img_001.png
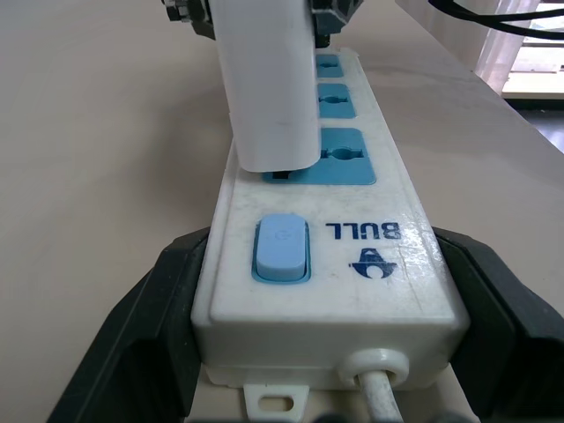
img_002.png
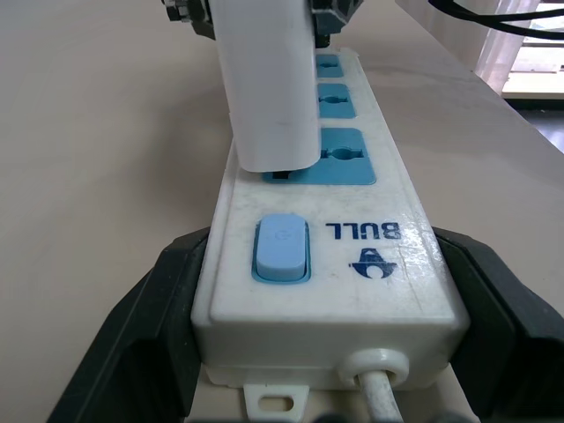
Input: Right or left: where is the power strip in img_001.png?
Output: Right
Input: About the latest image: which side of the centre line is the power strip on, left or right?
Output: Right
